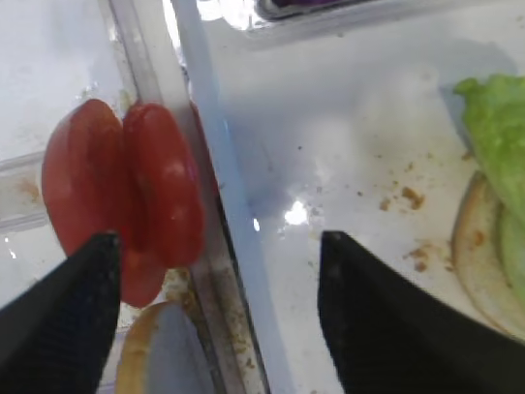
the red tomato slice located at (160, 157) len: 0.059 m
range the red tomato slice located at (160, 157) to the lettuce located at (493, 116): 0.122 m
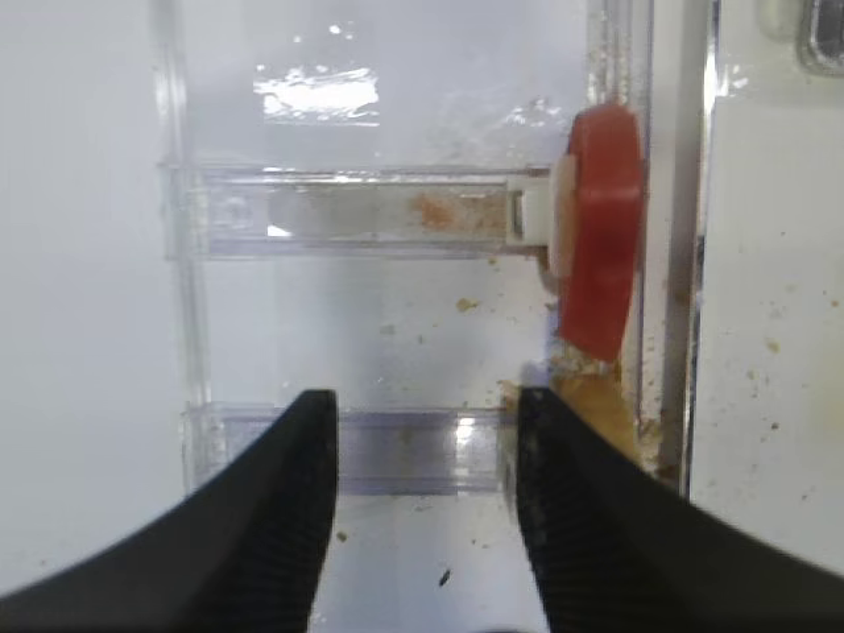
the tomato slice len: 0.079 m
